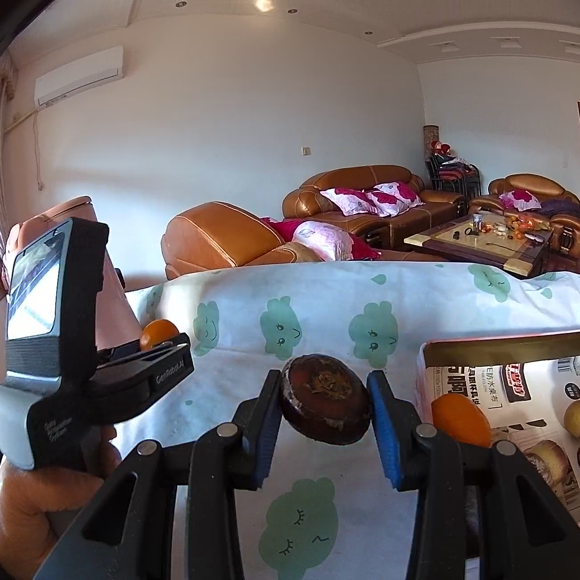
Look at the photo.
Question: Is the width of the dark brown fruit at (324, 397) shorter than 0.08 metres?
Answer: yes

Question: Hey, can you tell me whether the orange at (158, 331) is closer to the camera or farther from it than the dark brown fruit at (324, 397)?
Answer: farther

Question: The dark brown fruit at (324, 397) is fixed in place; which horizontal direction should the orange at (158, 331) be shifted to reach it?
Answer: right

